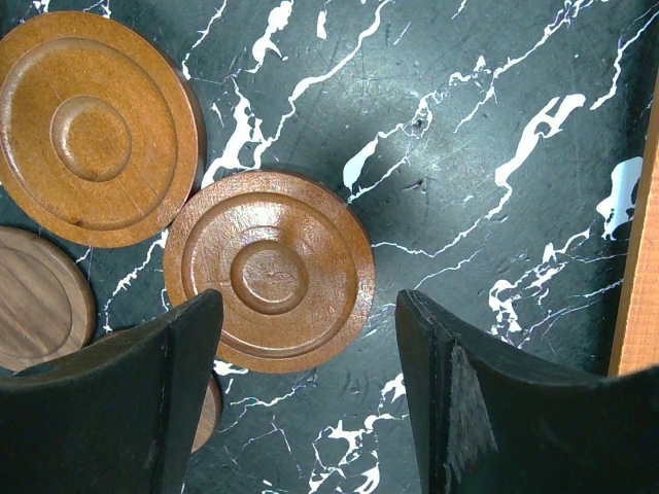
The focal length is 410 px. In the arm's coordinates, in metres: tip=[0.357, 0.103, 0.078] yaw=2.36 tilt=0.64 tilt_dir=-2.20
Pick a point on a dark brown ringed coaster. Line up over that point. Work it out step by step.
Dark brown ringed coaster: pixel (46, 301)
Going straight down, the gripper lands at: (322, 258)
Error right in the picture: about -0.156 m
Error up in the picture: about -0.031 m
Picture right, in the arm's axes = (cos(yaw), sin(yaw)) = (cos(2.36), sin(2.36)) = (-0.710, 0.704)
Picture up, in the arm's axes = (-sin(yaw), cos(yaw)) = (-0.704, -0.710)
Move = error right * picture right + error up * picture up = -0.156 * (-0.710, 0.704) + (-0.031) * (-0.704, -0.710) = (0.133, -0.088) m
New position = tip + move = (0.357, 0.103) + (0.133, -0.088) = (0.490, 0.015) m
Length of the move = sqrt(0.133^2 + (-0.088)^2) = 0.159 m
Lined up already (within 0.02 m)? 0.159 >= 0.02, so no
